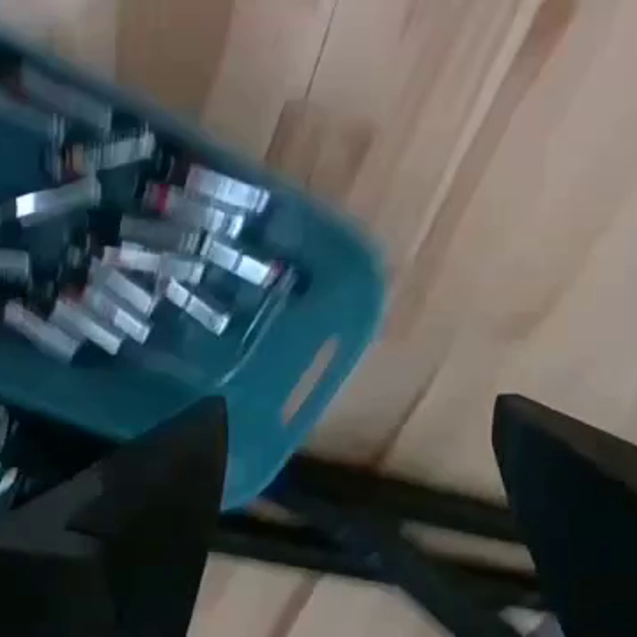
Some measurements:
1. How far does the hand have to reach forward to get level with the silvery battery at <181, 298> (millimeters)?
169
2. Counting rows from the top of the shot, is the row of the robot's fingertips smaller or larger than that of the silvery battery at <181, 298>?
larger
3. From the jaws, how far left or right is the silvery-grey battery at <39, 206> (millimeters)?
132 to the left
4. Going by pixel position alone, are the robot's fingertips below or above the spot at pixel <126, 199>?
below
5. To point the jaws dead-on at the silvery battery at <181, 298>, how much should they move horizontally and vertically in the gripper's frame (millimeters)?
77 to the left, then 28 down
